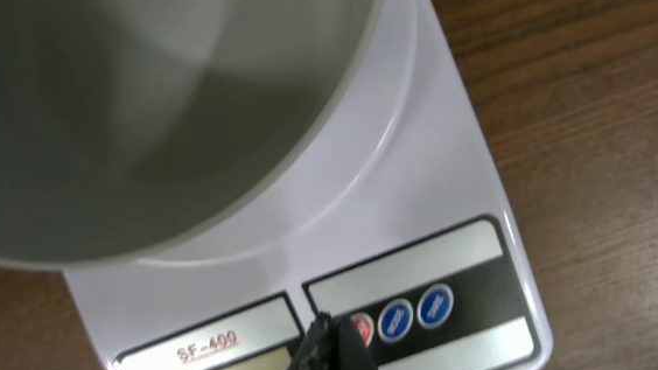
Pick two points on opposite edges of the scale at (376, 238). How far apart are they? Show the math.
Real span ≈ 15.1 cm
Edges: (88, 328), (495, 168)
Span in pixels = √((495 − 88)² + (328 − 168)²) = 437 px
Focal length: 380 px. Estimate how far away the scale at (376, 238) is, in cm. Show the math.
Distance = focal length × real span ÷ span in pixels = 380 × 15.1 ÷ 437 = 13.1 cm
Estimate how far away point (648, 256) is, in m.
0.142
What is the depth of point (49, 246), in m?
0.070
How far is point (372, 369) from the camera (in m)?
0.067
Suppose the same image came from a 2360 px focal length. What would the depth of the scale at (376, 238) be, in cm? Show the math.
Distance = focal length × real span ÷ span in pixels = 2360 × 15.1 ÷ 437 = 81.5 cm
